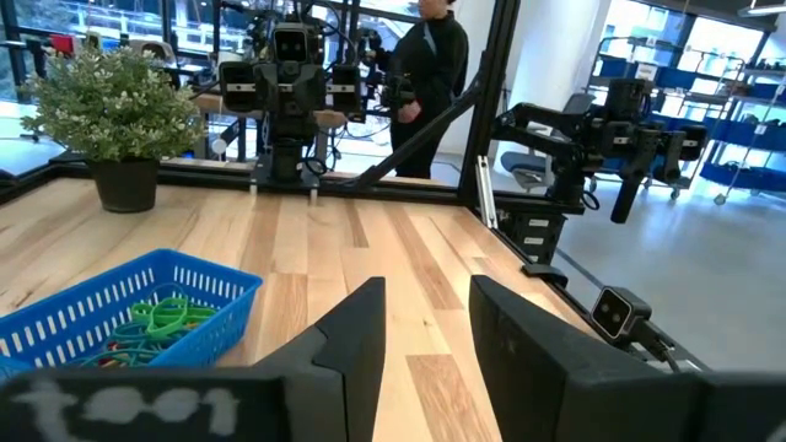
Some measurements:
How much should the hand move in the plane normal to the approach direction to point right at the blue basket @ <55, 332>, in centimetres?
26.1 cm to the left, 11.8 cm down
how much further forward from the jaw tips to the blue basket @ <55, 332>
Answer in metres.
0.148 m
